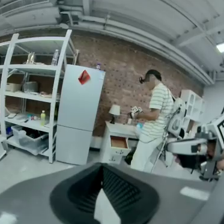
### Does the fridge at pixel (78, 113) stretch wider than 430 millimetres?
yes

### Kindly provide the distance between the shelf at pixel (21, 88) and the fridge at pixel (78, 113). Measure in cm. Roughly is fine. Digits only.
153

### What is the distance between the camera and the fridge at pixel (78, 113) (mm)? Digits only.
1227

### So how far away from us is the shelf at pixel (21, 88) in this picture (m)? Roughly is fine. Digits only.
1.52

